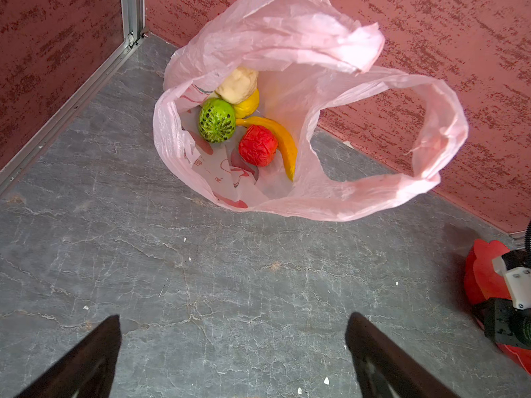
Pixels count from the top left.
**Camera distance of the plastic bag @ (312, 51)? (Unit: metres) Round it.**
0.10 metres

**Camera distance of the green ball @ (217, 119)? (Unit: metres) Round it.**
0.39 metres

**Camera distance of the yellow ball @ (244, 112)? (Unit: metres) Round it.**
0.46 metres

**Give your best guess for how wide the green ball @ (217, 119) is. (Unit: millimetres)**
64 millimetres

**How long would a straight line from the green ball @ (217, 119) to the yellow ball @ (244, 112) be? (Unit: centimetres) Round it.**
9 centimetres

